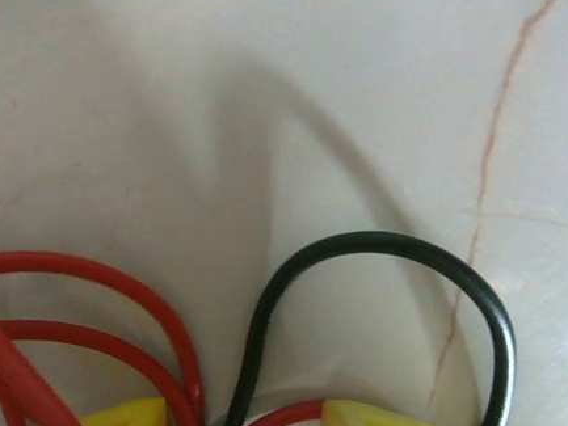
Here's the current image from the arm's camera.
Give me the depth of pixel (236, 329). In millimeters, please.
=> I'd say 88 millimeters.
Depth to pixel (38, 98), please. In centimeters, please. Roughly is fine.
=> Roughly 8 centimeters.
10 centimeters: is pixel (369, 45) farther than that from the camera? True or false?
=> False
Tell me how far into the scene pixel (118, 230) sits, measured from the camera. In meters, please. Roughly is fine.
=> 0.08 meters from the camera.
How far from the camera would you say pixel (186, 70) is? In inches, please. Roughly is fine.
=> That's 3 inches.
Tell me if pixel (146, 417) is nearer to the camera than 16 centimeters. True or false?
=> True
